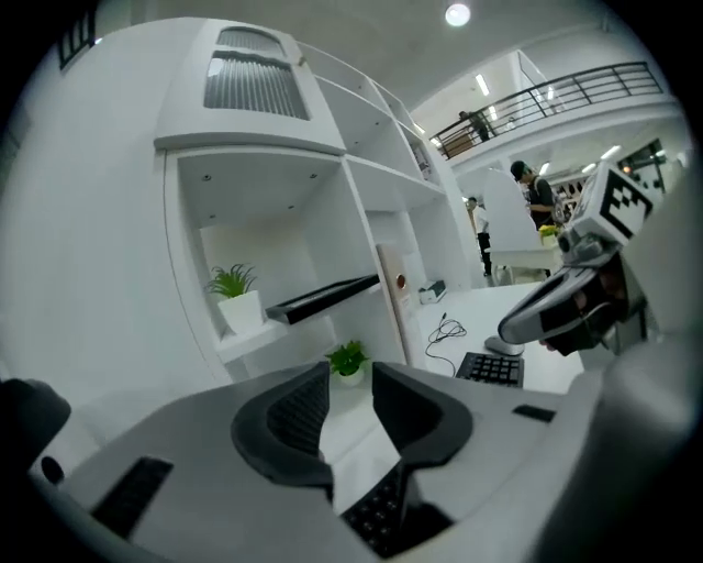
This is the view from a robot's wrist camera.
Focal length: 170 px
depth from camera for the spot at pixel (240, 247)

approx. 0.40 m

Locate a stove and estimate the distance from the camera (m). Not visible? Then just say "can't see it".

can't see it

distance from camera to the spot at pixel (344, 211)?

approx. 0.30 m

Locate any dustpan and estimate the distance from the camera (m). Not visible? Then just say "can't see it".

can't see it

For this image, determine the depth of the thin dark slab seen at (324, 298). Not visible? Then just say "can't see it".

approx. 0.20 m

